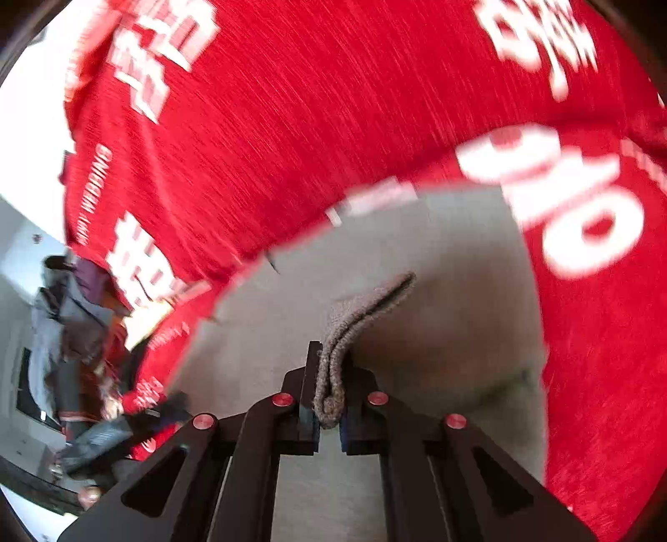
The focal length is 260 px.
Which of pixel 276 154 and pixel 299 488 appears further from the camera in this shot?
pixel 276 154

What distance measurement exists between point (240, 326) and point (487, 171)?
33.6cm

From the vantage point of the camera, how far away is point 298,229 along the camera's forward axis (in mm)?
358

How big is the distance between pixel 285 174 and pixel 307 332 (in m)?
0.182

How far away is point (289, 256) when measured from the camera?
34.6 centimetres

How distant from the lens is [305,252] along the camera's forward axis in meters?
0.320

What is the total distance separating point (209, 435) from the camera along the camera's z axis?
0.209ft

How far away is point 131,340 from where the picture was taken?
61.7cm

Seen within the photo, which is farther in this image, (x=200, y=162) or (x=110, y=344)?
(x=110, y=344)

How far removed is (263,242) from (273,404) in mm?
330

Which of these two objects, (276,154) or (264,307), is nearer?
(276,154)

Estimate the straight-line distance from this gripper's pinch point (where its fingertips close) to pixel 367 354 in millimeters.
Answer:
49

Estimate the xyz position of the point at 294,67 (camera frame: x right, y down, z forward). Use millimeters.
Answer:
(-33, -215, 185)

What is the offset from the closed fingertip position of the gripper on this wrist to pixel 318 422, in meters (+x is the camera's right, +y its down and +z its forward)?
(-0.004, 0.012, -0.048)

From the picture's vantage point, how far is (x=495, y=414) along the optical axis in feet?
0.317

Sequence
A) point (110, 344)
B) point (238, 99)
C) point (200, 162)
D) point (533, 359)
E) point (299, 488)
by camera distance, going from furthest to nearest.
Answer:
1. point (110, 344)
2. point (200, 162)
3. point (238, 99)
4. point (299, 488)
5. point (533, 359)

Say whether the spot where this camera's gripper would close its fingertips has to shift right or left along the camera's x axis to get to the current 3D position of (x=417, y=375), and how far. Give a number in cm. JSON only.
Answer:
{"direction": "right", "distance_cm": 5.2}

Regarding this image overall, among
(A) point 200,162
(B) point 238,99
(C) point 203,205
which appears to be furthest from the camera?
(C) point 203,205

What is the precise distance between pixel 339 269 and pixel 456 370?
0.154m

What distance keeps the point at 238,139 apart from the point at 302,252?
0.165 m

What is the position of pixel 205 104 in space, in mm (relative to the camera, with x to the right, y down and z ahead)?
(-147, -217, 229)

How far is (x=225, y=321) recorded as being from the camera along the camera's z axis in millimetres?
353

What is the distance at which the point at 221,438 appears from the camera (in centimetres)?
6.8

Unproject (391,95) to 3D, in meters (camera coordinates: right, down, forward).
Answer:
(0.060, -0.177, 0.188)

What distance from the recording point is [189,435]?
0.203 feet

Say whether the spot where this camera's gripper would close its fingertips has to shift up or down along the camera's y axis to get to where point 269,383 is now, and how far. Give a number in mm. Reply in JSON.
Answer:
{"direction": "down", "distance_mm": 57}

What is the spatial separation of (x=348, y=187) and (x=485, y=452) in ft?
0.954
